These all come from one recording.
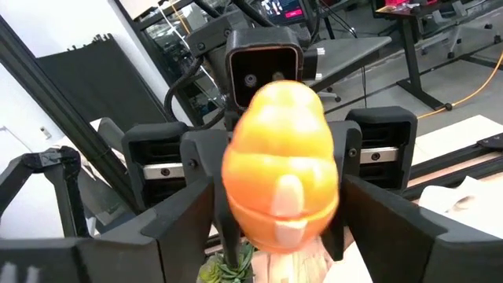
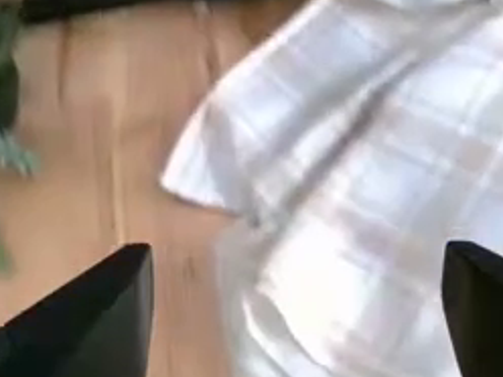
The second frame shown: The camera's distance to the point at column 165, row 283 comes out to 1.5 feet.
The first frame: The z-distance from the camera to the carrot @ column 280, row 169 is 0.3 feet.
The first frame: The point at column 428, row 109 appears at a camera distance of 6.9 feet.
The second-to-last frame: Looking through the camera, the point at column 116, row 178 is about 1.6 feet away.
